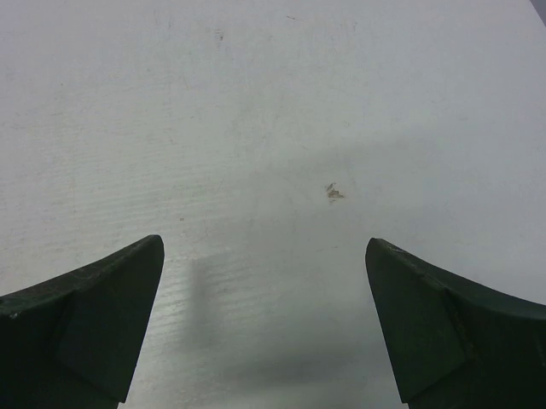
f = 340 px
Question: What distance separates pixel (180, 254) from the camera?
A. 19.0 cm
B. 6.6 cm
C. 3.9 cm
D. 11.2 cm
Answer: A

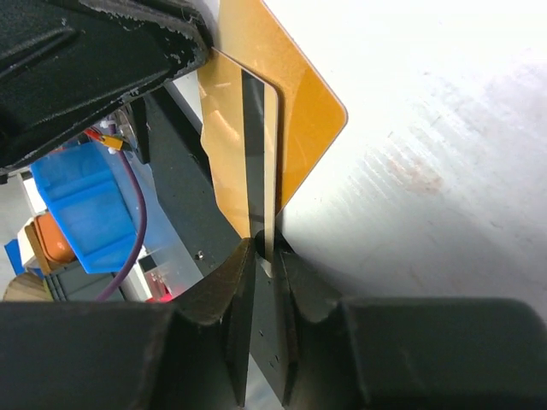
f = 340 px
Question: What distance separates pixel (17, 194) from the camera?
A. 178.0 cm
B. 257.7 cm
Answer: B

